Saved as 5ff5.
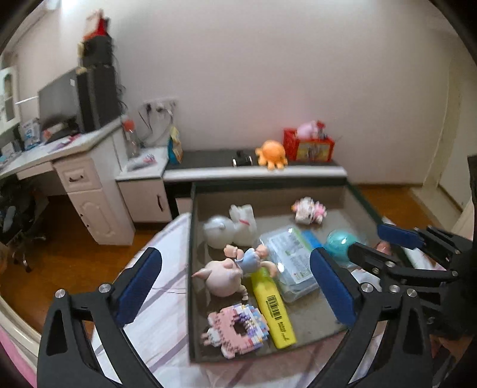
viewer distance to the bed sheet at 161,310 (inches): 6.6
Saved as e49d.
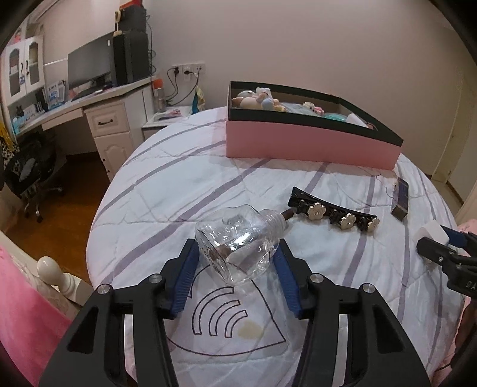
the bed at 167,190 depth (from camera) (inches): 6.2
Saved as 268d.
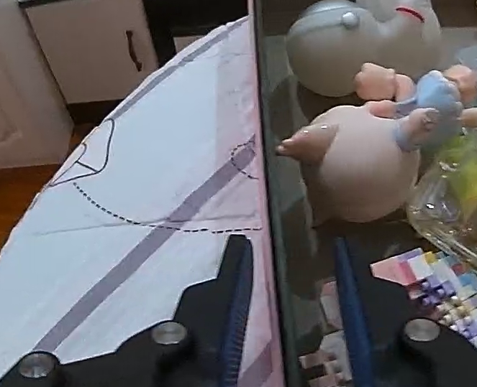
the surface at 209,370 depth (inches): 3.1
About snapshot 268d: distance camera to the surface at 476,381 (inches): 2.6
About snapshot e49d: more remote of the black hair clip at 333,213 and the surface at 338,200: surface at 338,200
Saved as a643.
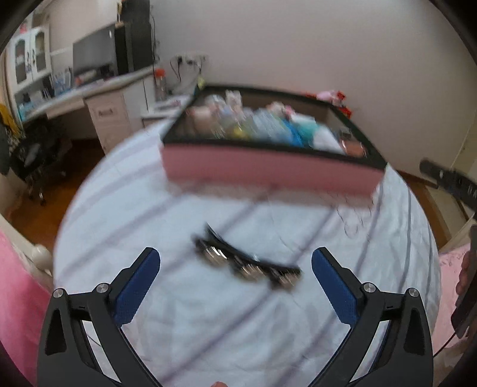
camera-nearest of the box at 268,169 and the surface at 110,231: surface at 110,231
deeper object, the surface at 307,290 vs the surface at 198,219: surface at 198,219
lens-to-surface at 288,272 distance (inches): 5.2
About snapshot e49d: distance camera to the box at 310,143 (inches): 7.9
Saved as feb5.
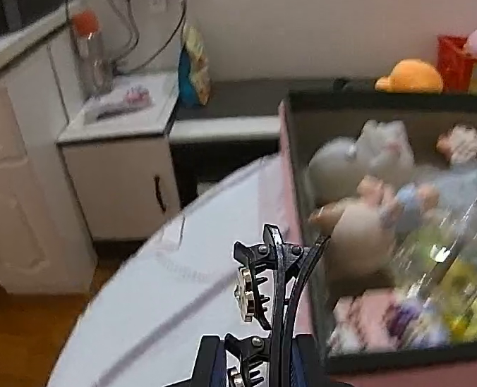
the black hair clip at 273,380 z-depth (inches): 4.0
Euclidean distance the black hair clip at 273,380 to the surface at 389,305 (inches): 4.2
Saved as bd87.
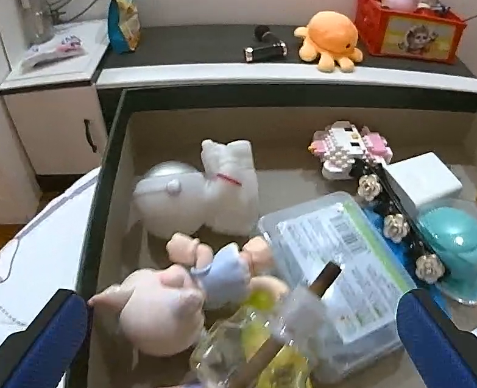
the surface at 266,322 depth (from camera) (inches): 5.7
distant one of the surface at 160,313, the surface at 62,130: surface at 62,130
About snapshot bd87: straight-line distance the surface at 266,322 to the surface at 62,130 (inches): 40.1
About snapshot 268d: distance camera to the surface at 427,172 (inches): 5.3
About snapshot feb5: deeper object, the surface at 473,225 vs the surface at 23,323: surface at 23,323
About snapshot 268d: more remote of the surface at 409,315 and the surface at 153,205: surface at 153,205
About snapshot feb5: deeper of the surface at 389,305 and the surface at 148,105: surface at 148,105
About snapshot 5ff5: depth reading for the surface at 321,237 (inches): 10.2
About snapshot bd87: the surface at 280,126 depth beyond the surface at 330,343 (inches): 4.1
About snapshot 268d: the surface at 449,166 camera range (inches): 5.2
